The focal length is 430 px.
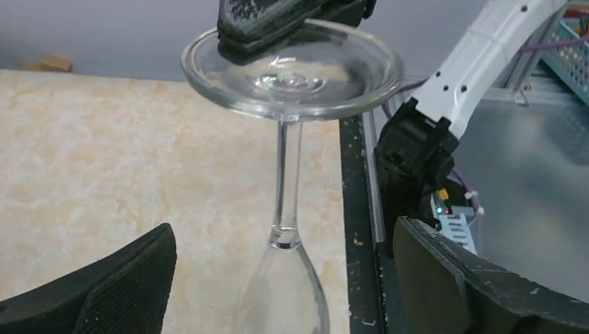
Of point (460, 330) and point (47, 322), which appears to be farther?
point (460, 330)

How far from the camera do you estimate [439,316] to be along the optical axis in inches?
4.35

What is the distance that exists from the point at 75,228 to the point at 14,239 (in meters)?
0.07

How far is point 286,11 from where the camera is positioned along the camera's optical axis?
15.1cm

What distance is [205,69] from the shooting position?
0.13 metres

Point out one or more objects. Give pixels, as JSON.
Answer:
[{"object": "glass", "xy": [283, 236]}]

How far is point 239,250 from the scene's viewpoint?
0.54m

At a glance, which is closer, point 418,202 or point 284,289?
point 284,289

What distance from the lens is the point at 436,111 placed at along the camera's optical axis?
489 mm

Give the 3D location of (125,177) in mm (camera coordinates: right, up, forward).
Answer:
(-242, -16, 607)

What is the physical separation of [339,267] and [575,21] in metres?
0.76

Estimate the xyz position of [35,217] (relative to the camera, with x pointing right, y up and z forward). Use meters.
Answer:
(-0.338, -0.066, 0.548)

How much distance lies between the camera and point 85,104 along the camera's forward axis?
71.6cm

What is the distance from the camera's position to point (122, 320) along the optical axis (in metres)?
0.10

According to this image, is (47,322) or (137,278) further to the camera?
(137,278)

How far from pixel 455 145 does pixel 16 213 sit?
56.5cm

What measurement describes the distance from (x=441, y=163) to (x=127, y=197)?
16.16 inches

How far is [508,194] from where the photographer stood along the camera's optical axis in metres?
0.64
